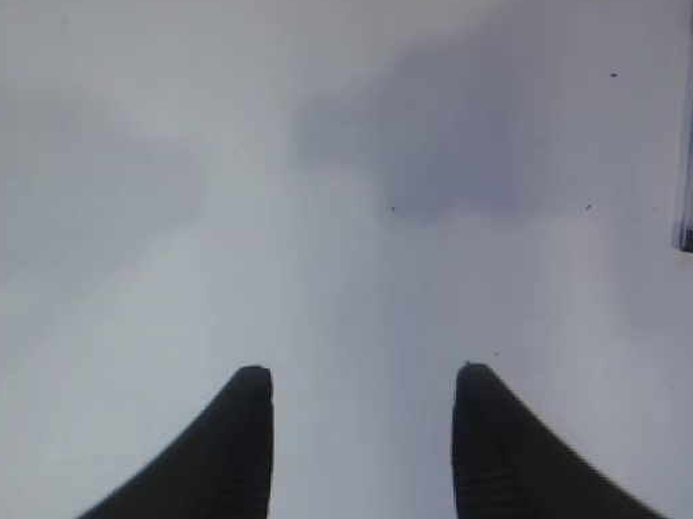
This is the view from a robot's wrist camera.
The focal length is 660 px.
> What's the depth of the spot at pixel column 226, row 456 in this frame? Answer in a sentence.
In camera coordinates, the spot at pixel column 226, row 456 has a depth of 8.8 cm.
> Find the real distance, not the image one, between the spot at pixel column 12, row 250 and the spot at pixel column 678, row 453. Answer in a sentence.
distance from the spot at pixel column 12, row 250 to the spot at pixel column 678, row 453 is roughly 26.6 cm
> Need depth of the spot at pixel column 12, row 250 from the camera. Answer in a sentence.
The scene depth at the spot at pixel column 12, row 250 is 23.5 cm.
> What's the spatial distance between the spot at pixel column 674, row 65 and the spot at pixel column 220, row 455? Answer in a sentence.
The distance from the spot at pixel column 674, row 65 to the spot at pixel column 220, row 455 is 24.4 cm.
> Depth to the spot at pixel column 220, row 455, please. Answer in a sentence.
The distance from the camera to the spot at pixel column 220, row 455 is 8.8 cm.
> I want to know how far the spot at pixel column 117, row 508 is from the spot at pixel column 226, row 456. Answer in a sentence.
The distance separating the spot at pixel column 117, row 508 and the spot at pixel column 226, row 456 is roughly 1.6 cm.
